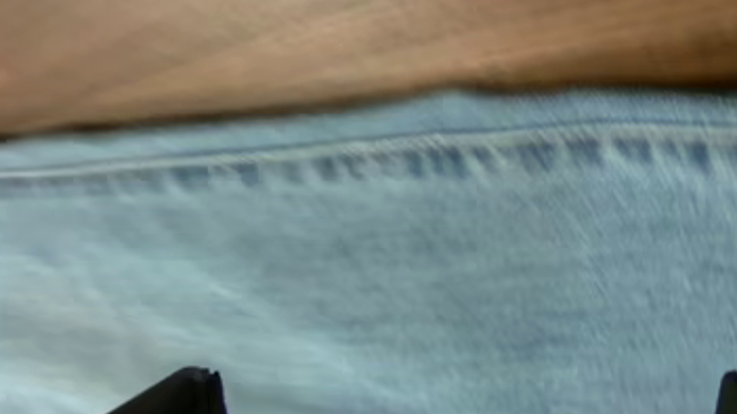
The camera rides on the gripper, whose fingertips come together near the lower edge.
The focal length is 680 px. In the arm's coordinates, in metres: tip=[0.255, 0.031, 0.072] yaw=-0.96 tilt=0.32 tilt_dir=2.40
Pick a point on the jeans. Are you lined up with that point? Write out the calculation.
Jeans: at (473, 278)
Where the gripper would land: (575, 150)
Gap right in the picture ≈ -0.026 m
Gap up in the picture ≈ -0.045 m
Picture right, in the arm's axes = (cos(yaw), sin(yaw)) = (cos(-0.96), sin(-0.96)) = (0.574, -0.819)
Picture up, in the arm's axes = (-sin(yaw), cos(yaw)) = (0.819, 0.574)
Move = gap right × picture right + gap up × picture up = -0.026 × (0.574, -0.819) + (-0.045) × (0.819, 0.574) = (-0.052, -0.005) m
Goal = tip + move = (0.255, 0.031) + (-0.052, -0.005) = (0.203, 0.026) m
Distance to move = √((-0.052)² + (-0.005)²) = 0.052 m
Lined up (within 0.02 m)? 0.052 ≥ 0.02, so no
